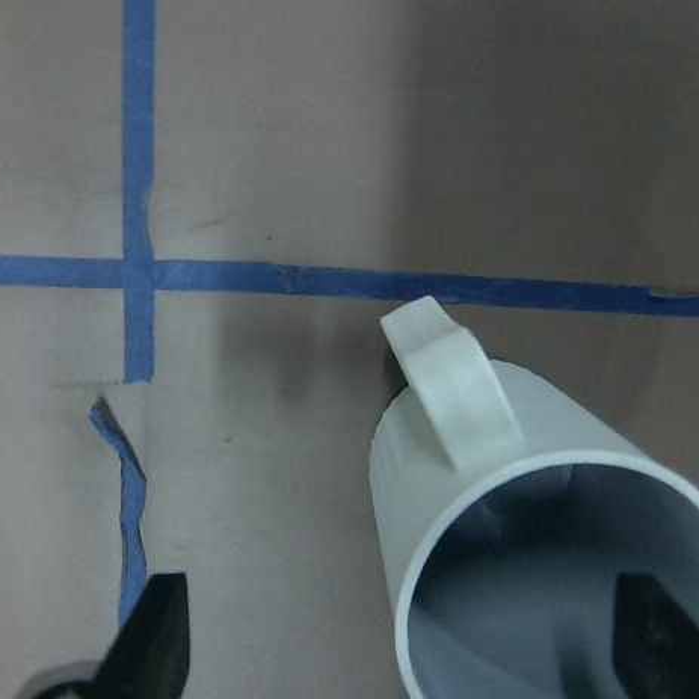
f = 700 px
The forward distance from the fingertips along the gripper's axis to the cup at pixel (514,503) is 0.083m.
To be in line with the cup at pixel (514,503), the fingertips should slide 0.048m right.
